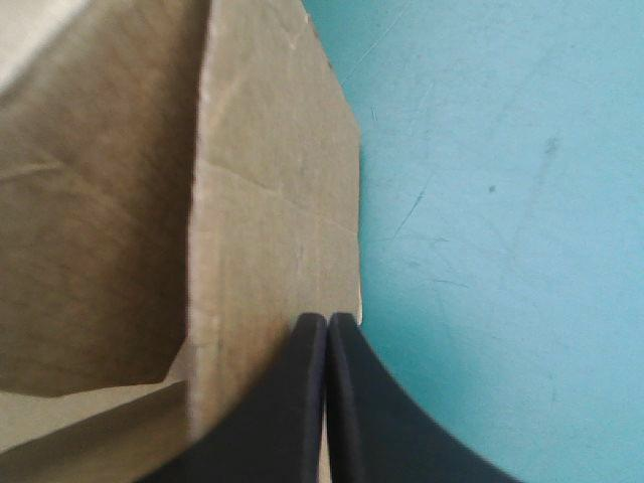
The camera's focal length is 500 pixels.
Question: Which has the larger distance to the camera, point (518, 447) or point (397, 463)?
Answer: point (518, 447)

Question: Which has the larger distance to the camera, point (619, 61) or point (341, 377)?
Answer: point (619, 61)

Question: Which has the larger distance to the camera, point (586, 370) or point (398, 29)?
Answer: point (398, 29)

